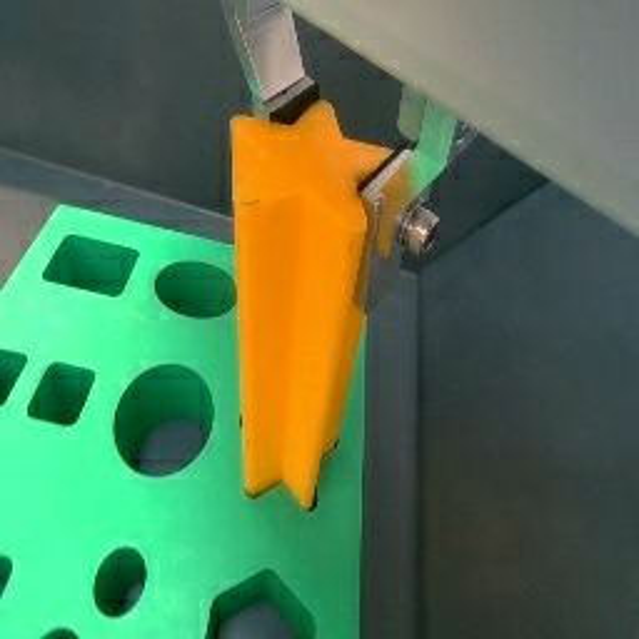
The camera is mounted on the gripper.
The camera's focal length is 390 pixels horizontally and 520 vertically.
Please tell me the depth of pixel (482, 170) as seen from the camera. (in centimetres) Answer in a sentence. Its depth is about 32 centimetres.
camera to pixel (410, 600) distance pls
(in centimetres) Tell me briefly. 23 centimetres or so.
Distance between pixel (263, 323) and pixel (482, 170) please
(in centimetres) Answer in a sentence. It comes to 26 centimetres.
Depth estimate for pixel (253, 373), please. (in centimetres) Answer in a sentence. That's 15 centimetres.
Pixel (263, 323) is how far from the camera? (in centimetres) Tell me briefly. Depth: 13 centimetres.
